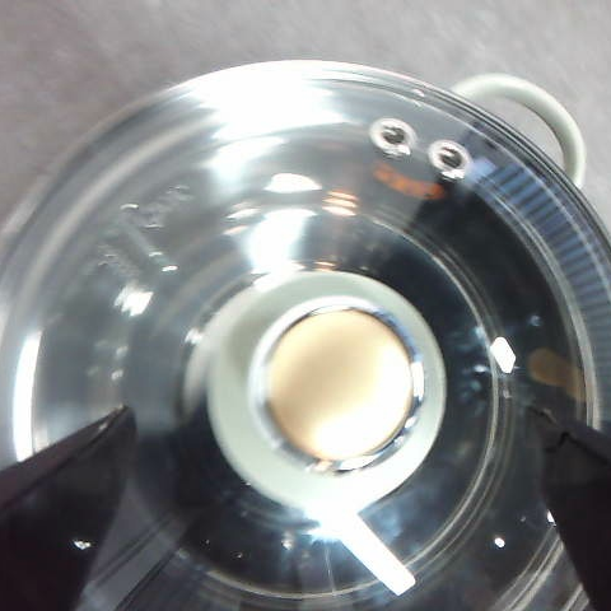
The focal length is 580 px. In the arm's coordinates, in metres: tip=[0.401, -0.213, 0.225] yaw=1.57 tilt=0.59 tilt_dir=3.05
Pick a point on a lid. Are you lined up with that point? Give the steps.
Lid: pixel (331, 279)
Where the gripper would land: (328, 424)
Offset right in the picture ≈ 0.002 m
Offset up in the picture ≈ 0.042 m
Picture right, in the arm's axes = (cos(yaw), sin(yaw)) = (cos(1.57), sin(1.57)) = (0.001, 1.000)
Picture up, in the arm's axes = (-sin(yaw), cos(yaw)) = (-1.000, 0.001)
Move = offset right · picture right + offset up · picture up = 0.002 · (0.001, 1.000) + 0.042 · (-1.000, 0.001) = (-0.042, 0.002) m
Target = tip + move = (0.401, -0.213) + (-0.042, 0.002) = (0.359, -0.211) m
Length of the move = √((-0.042)² + 0.002²) = 0.042 m
Lined up (within 0.02 m)? 0.042 ≥ 0.02, so no
